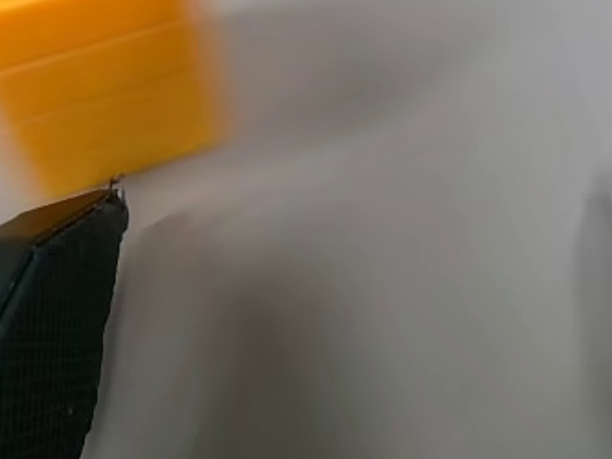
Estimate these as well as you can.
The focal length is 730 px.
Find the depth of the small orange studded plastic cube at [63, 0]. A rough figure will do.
Approximately 3 inches.

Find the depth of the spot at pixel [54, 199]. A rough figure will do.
Approximately 4 inches.

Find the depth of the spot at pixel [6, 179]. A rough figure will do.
Approximately 4 inches.

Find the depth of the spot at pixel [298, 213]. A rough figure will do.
Approximately 4 inches.

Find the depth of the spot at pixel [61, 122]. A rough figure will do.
Approximately 4 inches.

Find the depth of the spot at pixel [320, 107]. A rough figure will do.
Approximately 5 inches.

